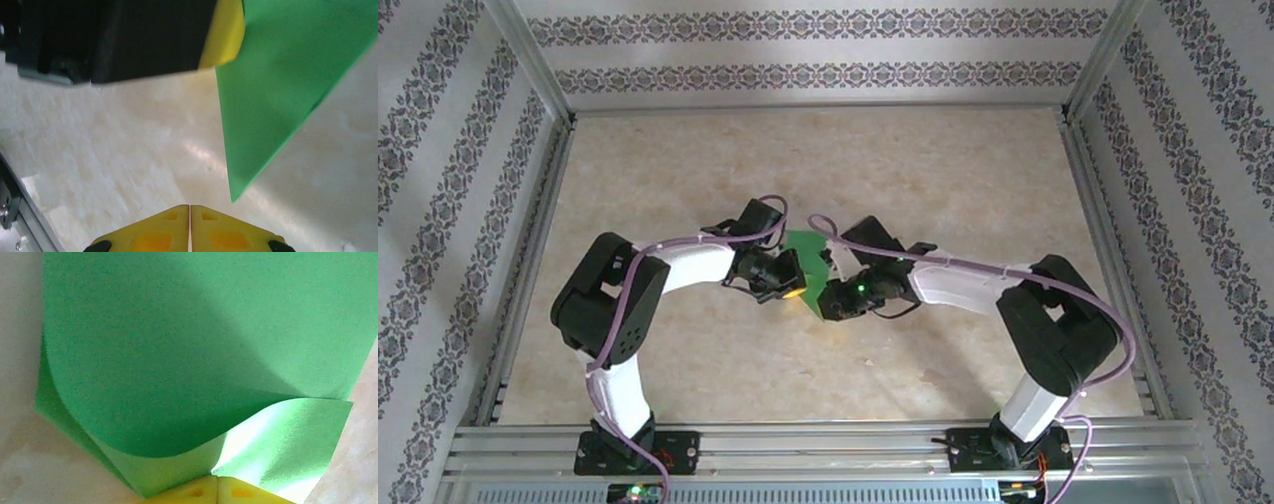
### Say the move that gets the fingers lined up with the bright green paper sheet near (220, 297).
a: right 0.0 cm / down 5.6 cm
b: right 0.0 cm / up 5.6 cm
b

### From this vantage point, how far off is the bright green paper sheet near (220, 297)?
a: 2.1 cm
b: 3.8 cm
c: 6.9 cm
c

